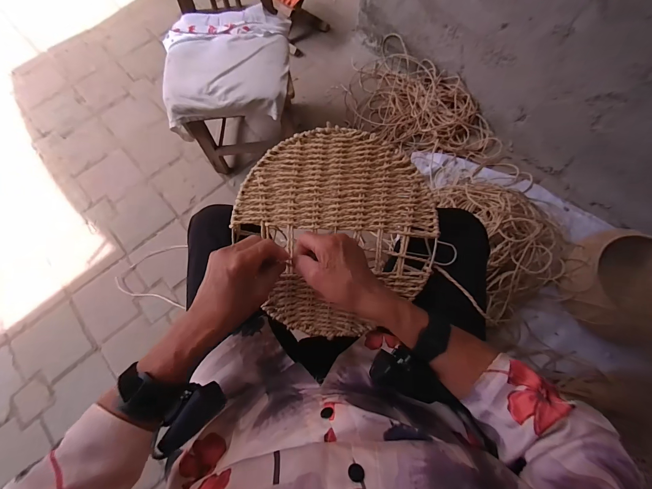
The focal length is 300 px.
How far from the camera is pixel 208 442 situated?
1.136 ft

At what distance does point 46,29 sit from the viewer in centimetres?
149.5

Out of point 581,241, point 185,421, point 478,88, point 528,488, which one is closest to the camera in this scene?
point 528,488

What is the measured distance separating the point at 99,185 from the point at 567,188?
5.635 ft

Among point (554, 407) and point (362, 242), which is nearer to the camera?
point (554, 407)

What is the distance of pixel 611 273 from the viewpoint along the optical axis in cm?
109.1

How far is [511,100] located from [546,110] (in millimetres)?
120

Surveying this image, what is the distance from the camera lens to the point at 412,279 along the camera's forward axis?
16.04 inches

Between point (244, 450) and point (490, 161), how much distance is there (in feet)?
3.90

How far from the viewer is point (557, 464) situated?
0.24 m

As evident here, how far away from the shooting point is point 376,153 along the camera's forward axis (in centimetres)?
41.9

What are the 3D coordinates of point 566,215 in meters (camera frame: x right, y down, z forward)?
(0.841, -0.102, 1.036)

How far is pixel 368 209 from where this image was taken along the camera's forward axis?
1.355ft

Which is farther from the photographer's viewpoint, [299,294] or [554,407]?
[299,294]

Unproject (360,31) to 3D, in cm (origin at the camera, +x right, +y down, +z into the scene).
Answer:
(15.1, -93.4, 130.0)

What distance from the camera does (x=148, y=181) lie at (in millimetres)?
1126

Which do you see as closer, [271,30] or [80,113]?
[271,30]

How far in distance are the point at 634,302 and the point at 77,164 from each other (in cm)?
207.8

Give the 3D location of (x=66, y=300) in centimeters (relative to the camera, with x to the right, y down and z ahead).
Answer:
(-83.3, 18.0, 95.2)

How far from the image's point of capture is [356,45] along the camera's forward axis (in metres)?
1.32

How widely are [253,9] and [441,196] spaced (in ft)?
2.63

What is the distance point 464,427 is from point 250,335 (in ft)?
0.96

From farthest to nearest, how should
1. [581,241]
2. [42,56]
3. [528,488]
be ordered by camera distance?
[42,56], [581,241], [528,488]
